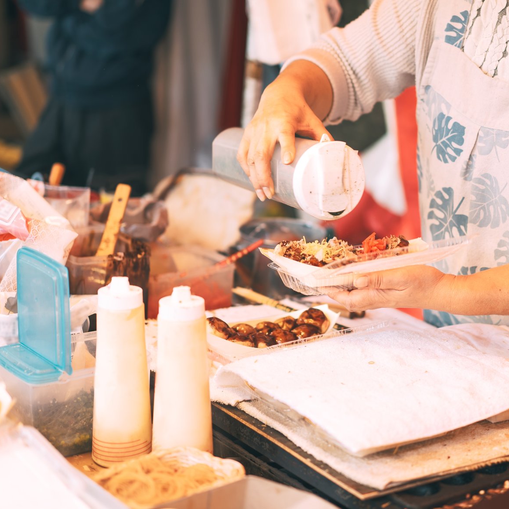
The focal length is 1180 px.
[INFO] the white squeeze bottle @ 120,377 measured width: 0.052 m
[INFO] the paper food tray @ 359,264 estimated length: 0.206 m
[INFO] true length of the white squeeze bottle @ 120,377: 0.179 m
